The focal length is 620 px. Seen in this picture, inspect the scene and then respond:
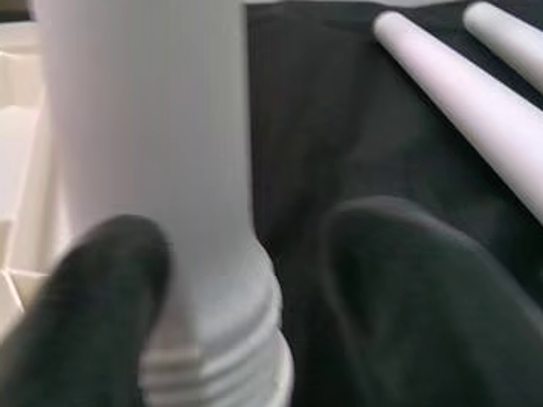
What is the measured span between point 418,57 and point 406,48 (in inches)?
0.77

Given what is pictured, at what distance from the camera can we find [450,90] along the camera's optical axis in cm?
30.0

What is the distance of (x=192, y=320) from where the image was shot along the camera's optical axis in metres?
0.11

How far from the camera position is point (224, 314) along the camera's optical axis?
120 millimetres

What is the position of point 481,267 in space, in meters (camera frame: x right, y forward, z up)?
(0.024, 0.076, -0.007)

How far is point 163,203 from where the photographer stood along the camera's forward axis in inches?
4.14

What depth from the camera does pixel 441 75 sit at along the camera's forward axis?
31.3 centimetres

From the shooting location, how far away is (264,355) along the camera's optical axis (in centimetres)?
13.4

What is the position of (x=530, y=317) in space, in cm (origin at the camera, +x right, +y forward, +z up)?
(2.7, 6.9, -1.2)

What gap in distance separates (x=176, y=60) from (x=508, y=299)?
59 millimetres

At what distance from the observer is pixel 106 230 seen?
88 mm

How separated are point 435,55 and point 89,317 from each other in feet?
0.98

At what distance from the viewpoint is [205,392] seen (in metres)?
0.12

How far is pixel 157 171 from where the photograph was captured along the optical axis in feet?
0.34

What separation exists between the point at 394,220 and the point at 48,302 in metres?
0.05

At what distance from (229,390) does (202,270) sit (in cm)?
2.8

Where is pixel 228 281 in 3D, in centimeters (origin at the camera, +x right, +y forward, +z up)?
(-0.9, 12.0, -1.5)

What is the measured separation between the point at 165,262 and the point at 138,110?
0.084 feet
